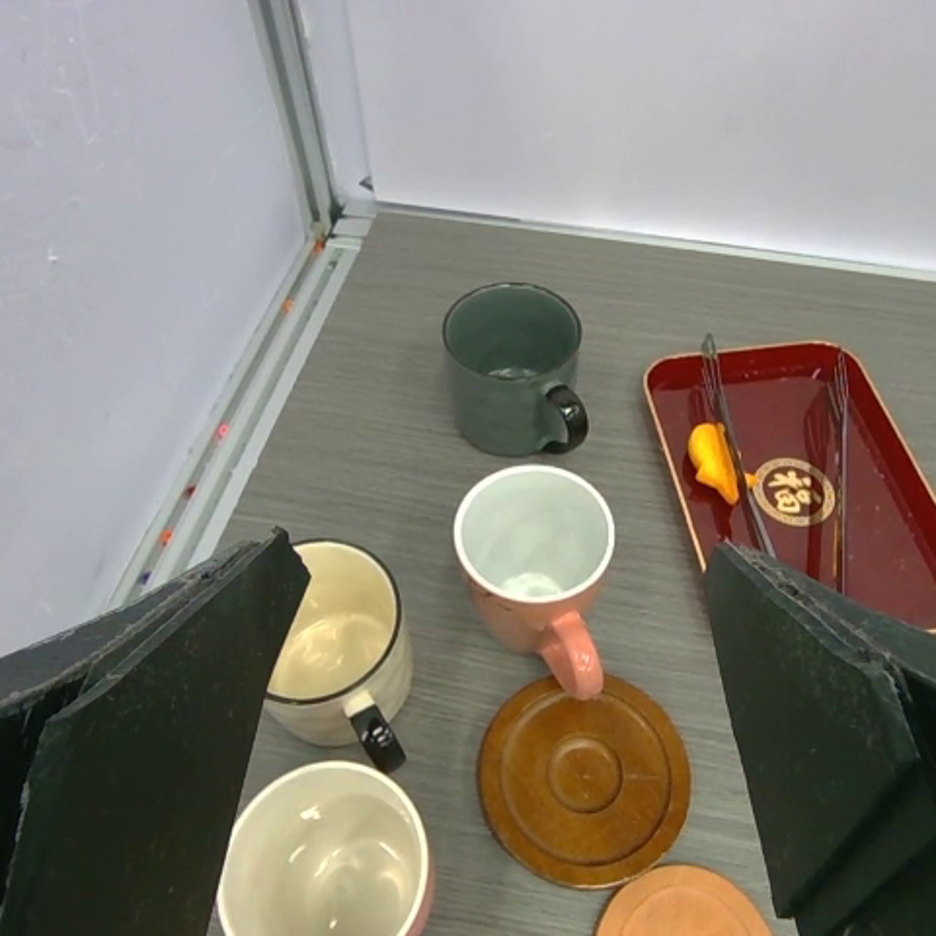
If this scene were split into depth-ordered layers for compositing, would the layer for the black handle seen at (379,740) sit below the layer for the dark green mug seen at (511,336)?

no

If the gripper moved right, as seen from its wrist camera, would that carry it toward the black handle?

no

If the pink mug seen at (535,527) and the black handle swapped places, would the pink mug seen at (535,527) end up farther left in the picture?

yes

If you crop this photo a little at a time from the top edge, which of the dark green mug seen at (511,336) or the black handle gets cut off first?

the dark green mug

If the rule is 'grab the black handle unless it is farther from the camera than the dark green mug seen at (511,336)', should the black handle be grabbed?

yes

